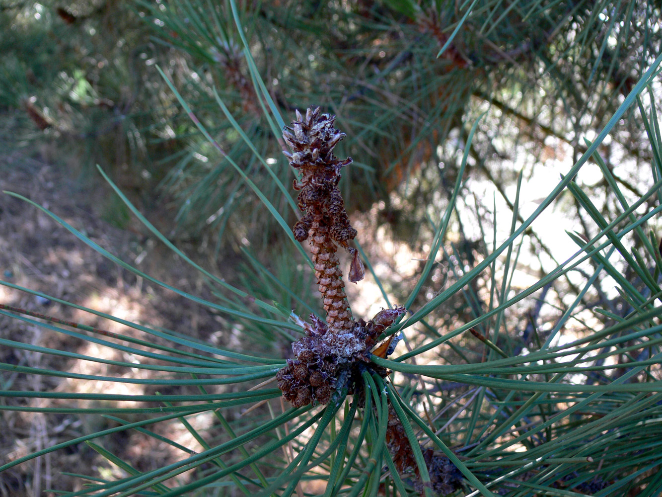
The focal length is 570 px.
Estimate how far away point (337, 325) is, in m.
0.168
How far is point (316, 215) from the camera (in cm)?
16.1
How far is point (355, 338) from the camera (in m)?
0.165
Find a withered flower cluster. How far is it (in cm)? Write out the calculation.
Location: (324, 238)
Opposite edges: (316, 111), (330, 397)
Size in the image = sqrt((330 - 316)^2 + (397 - 111)^2) = 286 px
Physical size ≈ 8.1 cm
Distance from the camera = focal length * physical size / size in the image = 570 * 8.1 / 286 = 16.1 cm
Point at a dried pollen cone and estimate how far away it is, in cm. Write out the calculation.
Location: (322, 210)
Opposite edges: (308, 109), (342, 332)
Size in the image = sqrt((342 - 308)^2 + (332 - 109)^2) = 226 px
Physical size ≈ 6.3 cm
Distance from the camera = focal length * physical size / size in the image = 570 * 6.3 / 226 = 15.9 cm
